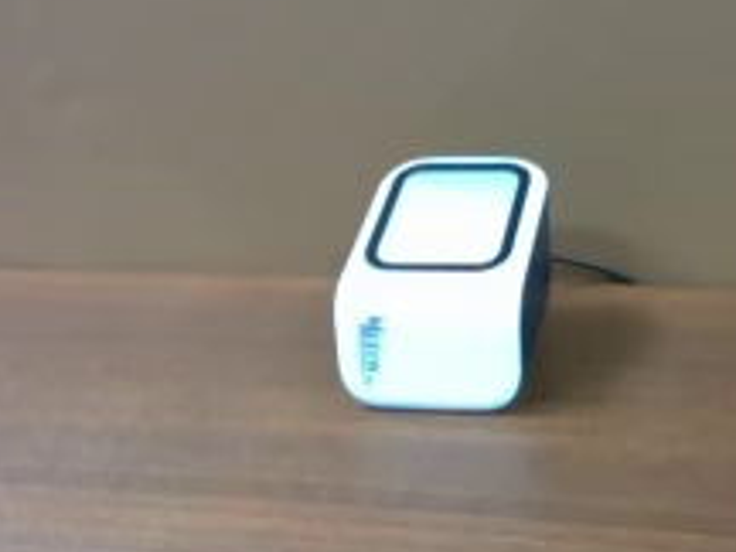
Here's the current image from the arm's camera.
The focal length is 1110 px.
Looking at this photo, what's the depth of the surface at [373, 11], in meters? 0.629 meters.
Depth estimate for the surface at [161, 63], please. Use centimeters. 69.2 centimeters.
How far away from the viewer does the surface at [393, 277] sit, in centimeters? 52.7 centimeters.
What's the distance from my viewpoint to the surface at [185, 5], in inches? 26.4 inches.
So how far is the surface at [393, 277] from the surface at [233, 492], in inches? 4.7 inches.
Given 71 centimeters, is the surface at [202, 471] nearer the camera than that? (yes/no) Yes.
